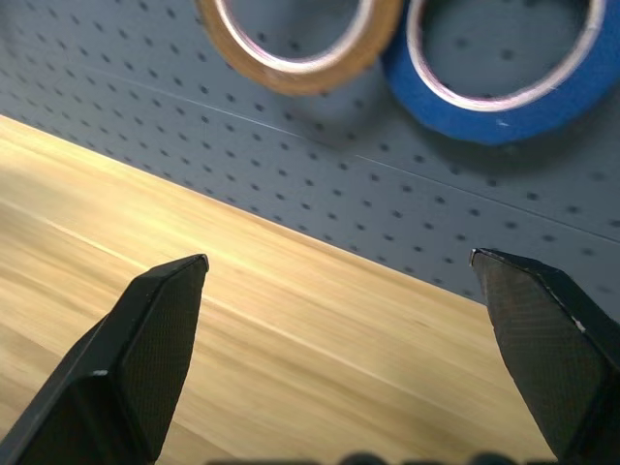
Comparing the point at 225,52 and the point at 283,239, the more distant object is the point at 283,239.
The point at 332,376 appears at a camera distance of 24.9 cm.
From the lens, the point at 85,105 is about 35.5 cm away.
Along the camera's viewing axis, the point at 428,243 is 28.9 cm out.
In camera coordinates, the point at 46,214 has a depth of 32.0 cm.
